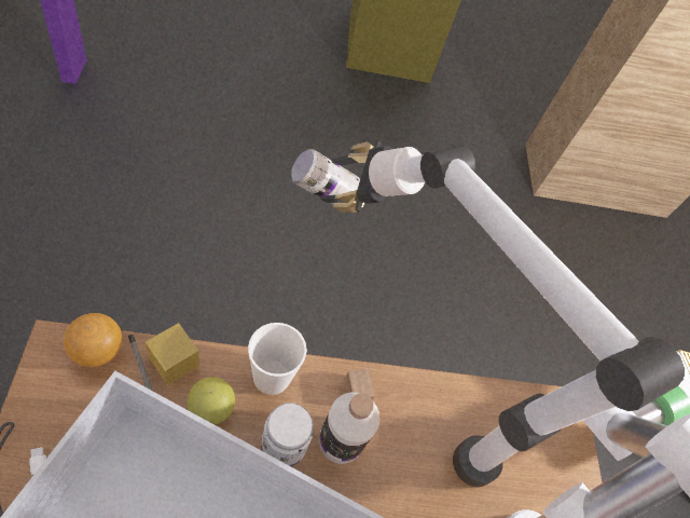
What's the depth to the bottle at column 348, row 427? 77.2 cm
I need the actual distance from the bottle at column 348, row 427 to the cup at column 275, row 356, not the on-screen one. 19.8 cm
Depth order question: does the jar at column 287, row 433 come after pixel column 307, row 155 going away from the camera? No
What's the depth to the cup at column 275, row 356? 92.1 cm
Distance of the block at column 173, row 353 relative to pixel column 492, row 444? 46.0 cm
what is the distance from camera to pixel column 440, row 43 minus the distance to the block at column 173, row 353 144.1 cm
